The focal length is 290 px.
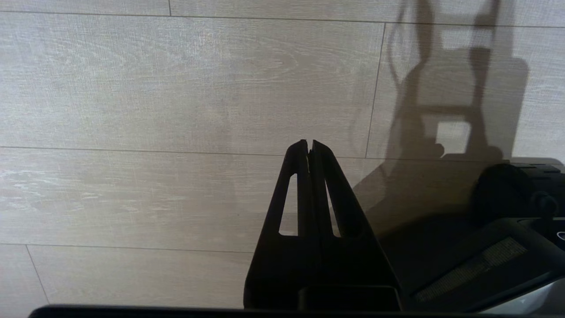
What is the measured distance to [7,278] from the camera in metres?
0.578

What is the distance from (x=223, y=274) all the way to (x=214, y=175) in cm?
21.4

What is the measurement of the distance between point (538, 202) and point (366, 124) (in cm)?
22.6

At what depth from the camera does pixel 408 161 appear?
45.6 centimetres

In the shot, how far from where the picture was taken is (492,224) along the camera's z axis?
304mm

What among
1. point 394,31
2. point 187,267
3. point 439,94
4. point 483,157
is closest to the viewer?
point 394,31

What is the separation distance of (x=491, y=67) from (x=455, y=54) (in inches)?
2.24

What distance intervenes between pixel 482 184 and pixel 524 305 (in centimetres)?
24.5

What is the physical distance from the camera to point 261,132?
17.42 inches

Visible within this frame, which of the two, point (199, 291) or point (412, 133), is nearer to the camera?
point (412, 133)

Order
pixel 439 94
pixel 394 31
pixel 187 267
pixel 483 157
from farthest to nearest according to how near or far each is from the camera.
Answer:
pixel 187 267 > pixel 483 157 > pixel 439 94 > pixel 394 31

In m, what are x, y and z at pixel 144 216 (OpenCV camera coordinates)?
(-0.248, 0.100, 0.509)

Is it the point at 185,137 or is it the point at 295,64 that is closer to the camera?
the point at 295,64

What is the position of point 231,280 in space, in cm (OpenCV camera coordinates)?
(-10.2, 23.5, 56.1)

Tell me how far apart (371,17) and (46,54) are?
0.456m

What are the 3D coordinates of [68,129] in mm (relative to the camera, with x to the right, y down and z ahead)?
(-339, -50, 449)

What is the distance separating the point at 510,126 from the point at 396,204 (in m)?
0.203

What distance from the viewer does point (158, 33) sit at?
39.1 centimetres

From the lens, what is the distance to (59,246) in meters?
0.543

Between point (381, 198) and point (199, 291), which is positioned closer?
point (381, 198)

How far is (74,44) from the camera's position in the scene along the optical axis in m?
0.400

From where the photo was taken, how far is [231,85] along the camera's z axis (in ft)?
1.363

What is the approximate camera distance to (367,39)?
388 millimetres
